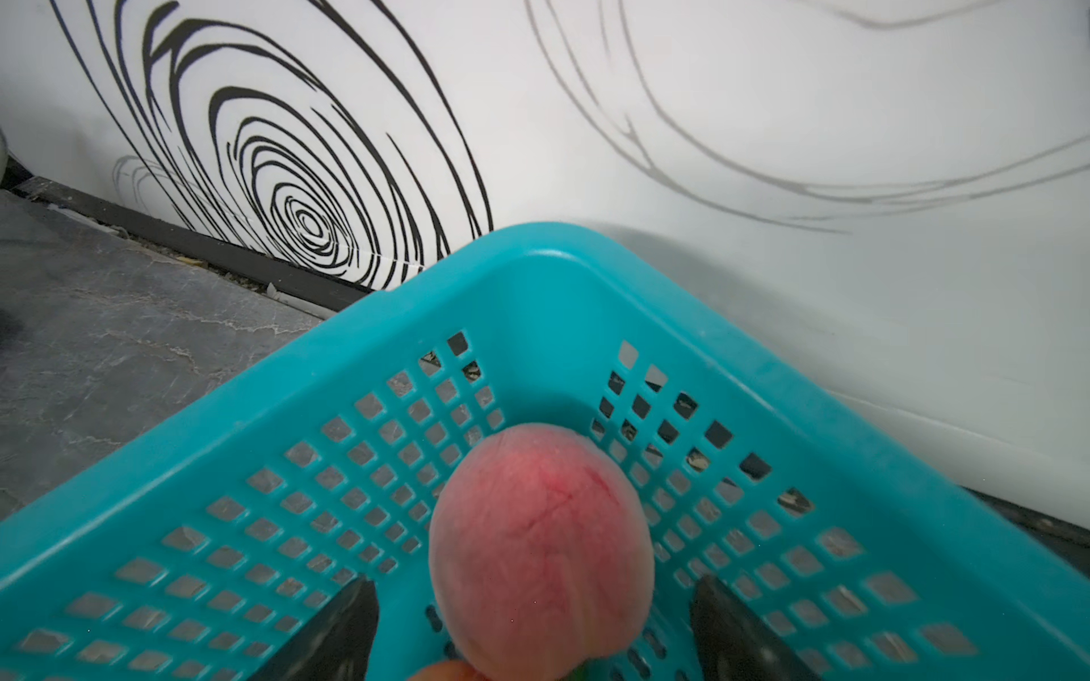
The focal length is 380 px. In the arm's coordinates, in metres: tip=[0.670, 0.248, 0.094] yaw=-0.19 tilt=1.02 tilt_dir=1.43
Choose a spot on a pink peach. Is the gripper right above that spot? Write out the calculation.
Pink peach: at (540, 547)
Where the gripper would land: (537, 557)
Offset right in the image ≈ 0.001 m
Offset up in the image ≈ 0.002 m
Image right, in the arm's axes = (cos(yaw), sin(yaw)) = (cos(-0.19), sin(-0.19)) = (0.982, -0.189)
Image up, in the arm's axes = (-sin(yaw), cos(yaw)) = (0.189, 0.982)
Move = offset right * image right + offset up * image up = 0.001 * (0.982, -0.189) + 0.002 * (0.189, 0.982) = (0.001, 0.002) m
Goal = tip + move = (0.670, 0.248) + (0.001, 0.002) = (0.671, 0.250) m
Length of the move = sqrt(0.001^2 + 0.002^2) = 0.002 m
Lined up (within 0.02 m)? 0.002 < 0.02, so yes
